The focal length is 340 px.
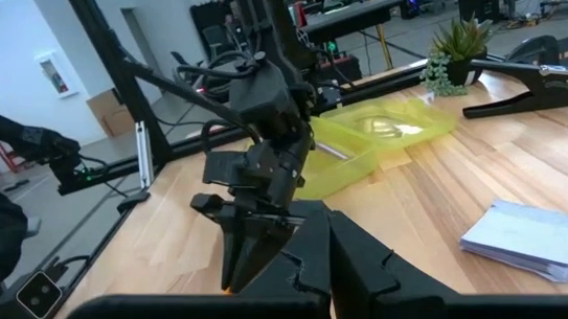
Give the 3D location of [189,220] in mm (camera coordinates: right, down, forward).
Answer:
(-139, 90, 504)

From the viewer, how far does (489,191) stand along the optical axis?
0.342 metres

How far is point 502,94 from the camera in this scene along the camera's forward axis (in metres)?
0.532

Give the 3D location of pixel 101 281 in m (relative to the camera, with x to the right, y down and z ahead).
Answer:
(-0.230, 0.155, 0.431)

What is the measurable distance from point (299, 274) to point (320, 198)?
1.229ft

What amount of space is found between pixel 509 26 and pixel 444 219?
4391mm

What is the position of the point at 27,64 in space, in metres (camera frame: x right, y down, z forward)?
(-3.126, -1.162, 4.240)

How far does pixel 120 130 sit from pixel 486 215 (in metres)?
5.095

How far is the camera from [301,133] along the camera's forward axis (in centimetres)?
38.3

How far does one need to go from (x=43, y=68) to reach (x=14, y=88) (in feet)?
1.342

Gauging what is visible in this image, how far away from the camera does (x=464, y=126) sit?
1.580ft

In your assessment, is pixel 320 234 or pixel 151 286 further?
pixel 151 286

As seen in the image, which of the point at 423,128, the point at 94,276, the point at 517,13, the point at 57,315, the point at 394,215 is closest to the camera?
the point at 394,215

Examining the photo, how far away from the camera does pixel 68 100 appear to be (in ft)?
14.679

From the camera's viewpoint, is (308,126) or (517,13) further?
(517,13)

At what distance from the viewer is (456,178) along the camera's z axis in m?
0.380

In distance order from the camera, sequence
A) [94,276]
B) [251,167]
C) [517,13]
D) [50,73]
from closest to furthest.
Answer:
[251,167], [94,276], [517,13], [50,73]

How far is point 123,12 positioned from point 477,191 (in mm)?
5125

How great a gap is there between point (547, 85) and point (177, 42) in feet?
16.073

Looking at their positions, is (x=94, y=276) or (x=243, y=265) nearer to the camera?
(x=243, y=265)

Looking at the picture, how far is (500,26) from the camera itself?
147.25 inches

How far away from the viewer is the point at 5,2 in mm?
4043

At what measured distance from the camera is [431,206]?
0.352 m
